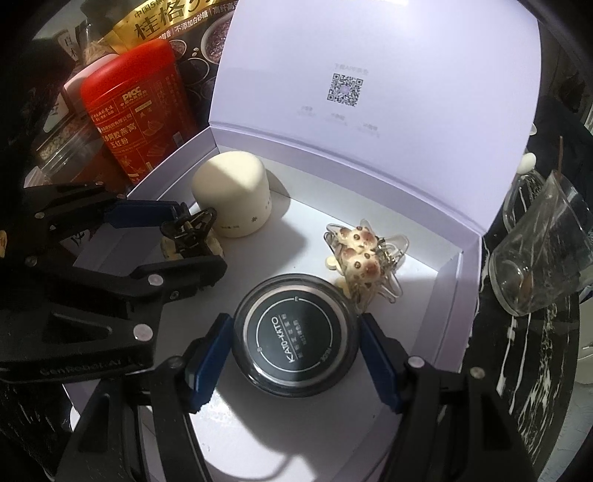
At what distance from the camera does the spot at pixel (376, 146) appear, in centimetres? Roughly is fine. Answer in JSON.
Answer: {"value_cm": 11}
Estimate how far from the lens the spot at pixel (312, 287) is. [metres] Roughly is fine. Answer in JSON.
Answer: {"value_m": 0.12}
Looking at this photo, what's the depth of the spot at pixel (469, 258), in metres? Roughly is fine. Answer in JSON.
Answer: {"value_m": 0.11}
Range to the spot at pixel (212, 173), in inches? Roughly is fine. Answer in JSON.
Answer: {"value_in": 5}
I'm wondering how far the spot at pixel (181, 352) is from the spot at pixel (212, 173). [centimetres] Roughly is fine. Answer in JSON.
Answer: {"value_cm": 12}
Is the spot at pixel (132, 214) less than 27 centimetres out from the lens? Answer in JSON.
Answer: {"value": true}
